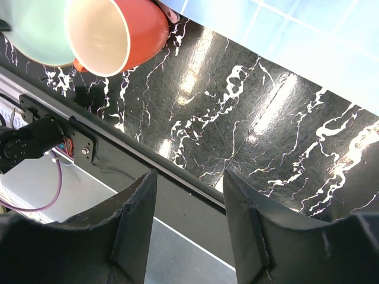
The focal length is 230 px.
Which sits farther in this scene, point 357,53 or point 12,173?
point 12,173

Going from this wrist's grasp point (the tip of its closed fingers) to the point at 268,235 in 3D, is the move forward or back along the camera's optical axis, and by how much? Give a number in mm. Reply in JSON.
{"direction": "back", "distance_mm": 85}

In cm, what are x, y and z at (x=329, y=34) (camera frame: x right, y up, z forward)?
(14.1, 11.3, 23.6)

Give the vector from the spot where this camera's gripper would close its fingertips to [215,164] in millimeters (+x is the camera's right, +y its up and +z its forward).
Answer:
(40, -13, 229)

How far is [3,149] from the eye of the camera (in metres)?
0.376

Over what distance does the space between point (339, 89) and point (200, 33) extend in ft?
0.575

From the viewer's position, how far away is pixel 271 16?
248mm

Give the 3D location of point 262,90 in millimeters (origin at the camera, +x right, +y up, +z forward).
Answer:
(90, 68, 291)

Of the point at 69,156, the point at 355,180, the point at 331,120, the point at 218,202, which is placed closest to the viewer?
the point at 331,120

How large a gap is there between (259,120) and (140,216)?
0.246 m

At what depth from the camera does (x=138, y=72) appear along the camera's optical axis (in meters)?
0.352

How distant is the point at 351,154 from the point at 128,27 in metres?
0.292

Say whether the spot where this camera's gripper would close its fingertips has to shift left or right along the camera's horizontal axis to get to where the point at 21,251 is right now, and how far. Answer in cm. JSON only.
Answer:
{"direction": "left", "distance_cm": 2.6}

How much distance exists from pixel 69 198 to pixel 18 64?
0.347 meters

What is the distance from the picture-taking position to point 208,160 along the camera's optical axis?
379mm

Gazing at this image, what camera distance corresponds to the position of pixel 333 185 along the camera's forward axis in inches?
12.35

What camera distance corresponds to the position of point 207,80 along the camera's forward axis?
1.031ft

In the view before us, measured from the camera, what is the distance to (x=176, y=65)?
1.057 feet

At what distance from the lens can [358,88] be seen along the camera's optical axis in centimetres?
24.9

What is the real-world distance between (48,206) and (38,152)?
8.25 inches

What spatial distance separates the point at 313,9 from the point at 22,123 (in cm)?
61.8

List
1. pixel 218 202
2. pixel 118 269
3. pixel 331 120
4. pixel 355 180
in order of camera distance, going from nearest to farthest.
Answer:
pixel 118 269, pixel 331 120, pixel 355 180, pixel 218 202

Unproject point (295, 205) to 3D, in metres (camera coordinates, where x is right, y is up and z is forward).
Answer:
(0.159, -0.092, 0.352)

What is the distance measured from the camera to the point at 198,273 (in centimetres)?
54.6

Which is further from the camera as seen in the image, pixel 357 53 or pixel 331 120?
pixel 331 120

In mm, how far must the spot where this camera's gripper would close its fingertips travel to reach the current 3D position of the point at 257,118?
193

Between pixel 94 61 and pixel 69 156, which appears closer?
pixel 94 61
